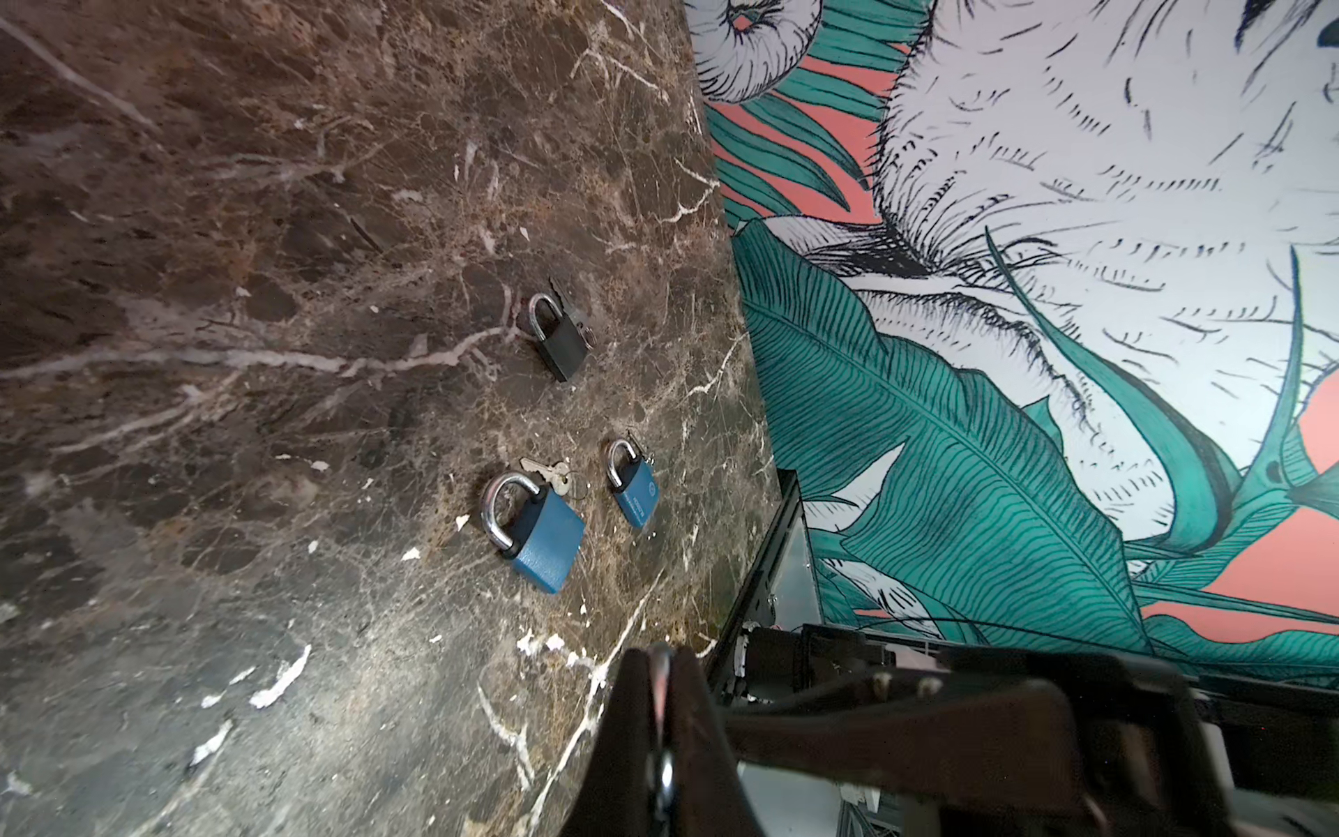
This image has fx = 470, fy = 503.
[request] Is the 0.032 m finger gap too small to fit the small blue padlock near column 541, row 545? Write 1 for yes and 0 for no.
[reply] 1
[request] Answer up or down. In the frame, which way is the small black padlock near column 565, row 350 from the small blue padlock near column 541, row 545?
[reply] up
